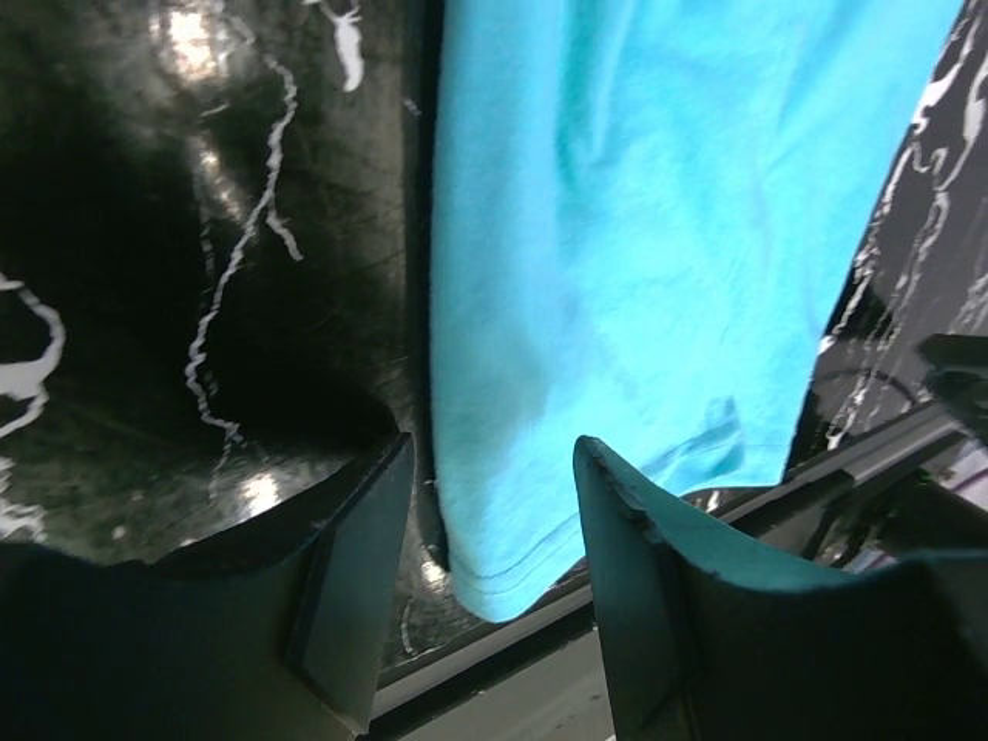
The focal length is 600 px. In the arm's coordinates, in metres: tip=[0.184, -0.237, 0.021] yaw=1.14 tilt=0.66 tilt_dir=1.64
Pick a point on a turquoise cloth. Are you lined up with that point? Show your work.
Turquoise cloth: pixel (659, 169)
Going straight down, the gripper lands at: (482, 448)
Error right in the image ≈ 0.052 m
Error up in the image ≈ 0.061 m
Image right, in the arm's axes = (cos(yaw), sin(yaw)) = (cos(1.14), sin(1.14)) = (0.418, 0.909)
Image up, in the arm's axes = (-sin(yaw), cos(yaw)) = (-0.909, 0.418)
Move = error right × image right + error up × image up = 0.052 × (0.418, 0.909) + 0.061 × (-0.909, 0.418) = (-0.034, 0.073) m
Goal = tip + move = (0.184, -0.237) + (-0.034, 0.073) = (0.150, -0.164) m
Length of the move = √((-0.034)² + 0.073²) = 0.081 m
Lined up (within 0.02 m)? 0.081 ≥ 0.02, so no
